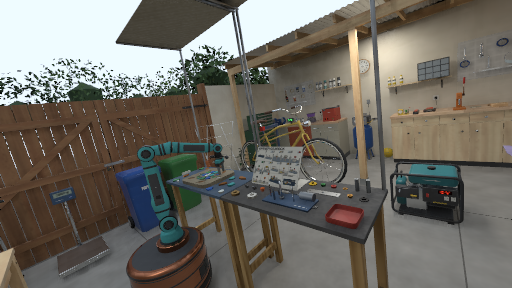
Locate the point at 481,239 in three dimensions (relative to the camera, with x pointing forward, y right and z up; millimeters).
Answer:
(1700, 1957, -829)

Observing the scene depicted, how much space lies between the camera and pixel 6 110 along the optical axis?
2.248m

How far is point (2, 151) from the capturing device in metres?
2.224

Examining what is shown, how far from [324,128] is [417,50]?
2.126 meters

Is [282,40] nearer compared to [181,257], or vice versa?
[181,257]

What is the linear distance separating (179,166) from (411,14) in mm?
4778

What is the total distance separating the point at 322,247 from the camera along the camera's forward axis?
6.308 feet

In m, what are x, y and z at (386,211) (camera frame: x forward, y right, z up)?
(2.312, 1.541, -0.797)

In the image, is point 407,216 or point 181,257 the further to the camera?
point 407,216

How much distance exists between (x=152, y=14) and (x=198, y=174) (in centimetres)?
138.5

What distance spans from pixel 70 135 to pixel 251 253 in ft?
9.209

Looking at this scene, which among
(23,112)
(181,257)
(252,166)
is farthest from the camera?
(252,166)

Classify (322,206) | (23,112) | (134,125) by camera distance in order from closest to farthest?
(322,206)
(23,112)
(134,125)

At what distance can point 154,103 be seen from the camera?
3414 mm

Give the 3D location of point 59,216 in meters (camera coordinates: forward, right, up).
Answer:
(2.552, -2.560, -0.944)

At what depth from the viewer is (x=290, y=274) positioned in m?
1.679

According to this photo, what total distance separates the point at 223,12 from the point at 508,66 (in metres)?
4.169

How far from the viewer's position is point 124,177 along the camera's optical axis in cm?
252.1

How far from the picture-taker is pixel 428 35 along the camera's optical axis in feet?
11.241

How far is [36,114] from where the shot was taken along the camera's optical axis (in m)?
2.414

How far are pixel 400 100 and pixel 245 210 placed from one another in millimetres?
3690

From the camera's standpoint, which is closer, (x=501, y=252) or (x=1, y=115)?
(x=501, y=252)

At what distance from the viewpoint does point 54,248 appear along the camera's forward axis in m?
2.516
